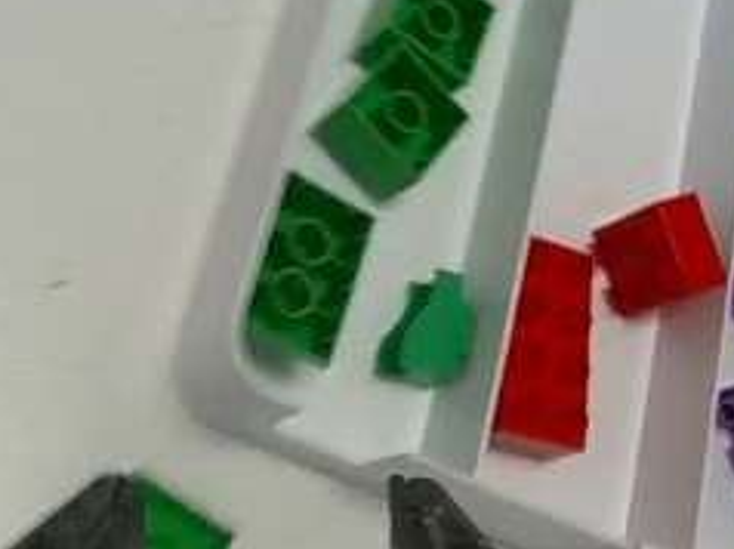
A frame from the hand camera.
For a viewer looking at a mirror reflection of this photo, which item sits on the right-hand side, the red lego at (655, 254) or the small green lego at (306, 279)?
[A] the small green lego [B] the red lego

A

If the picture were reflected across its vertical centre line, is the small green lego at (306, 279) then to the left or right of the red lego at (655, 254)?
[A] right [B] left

A

